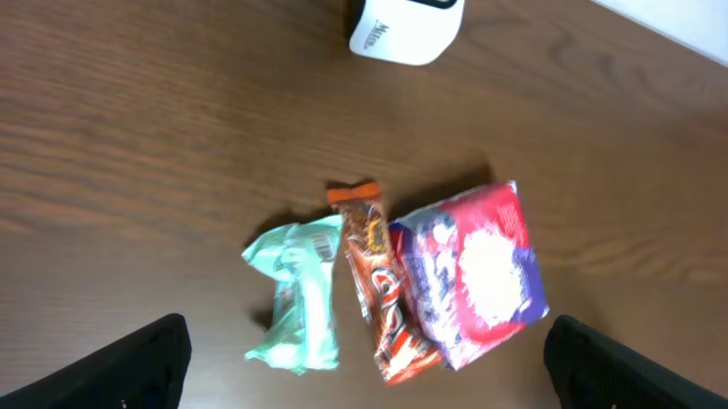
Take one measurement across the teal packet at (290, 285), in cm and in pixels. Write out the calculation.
True size ≈ 10.5 cm
Opposite edges: (288, 368), (292, 224)
Size in pixels = √((292 − 288)² + (368 − 224)²) = 144 px
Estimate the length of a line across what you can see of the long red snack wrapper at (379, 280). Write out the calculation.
True size ≈ 16.4 cm
Opposite edges: (346, 189), (414, 375)
Size in pixels = √((414 − 346)² + (375 − 189)²) = 198 px
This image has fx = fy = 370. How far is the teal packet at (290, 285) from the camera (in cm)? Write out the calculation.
Distance from the camera = focal length × true size / size in pixels = 370 × 10.5 / 144 = 27.0 cm
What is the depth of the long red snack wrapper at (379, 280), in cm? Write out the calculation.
Distance from the camera = focal length × true size / size in pixels = 370 × 16.4 / 198 = 30.6 cm
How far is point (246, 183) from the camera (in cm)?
29.6
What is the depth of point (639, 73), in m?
0.50
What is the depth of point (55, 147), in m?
0.25
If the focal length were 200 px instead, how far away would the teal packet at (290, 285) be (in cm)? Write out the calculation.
Distance from the camera = focal length × true size / size in pixels = 200 × 10.5 / 144 = 14.6 cm
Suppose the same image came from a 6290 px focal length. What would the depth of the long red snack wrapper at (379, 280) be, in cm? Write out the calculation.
Distance from the camera = focal length × true size / size in pixels = 6290 × 16.4 / 198 = 521.0 cm
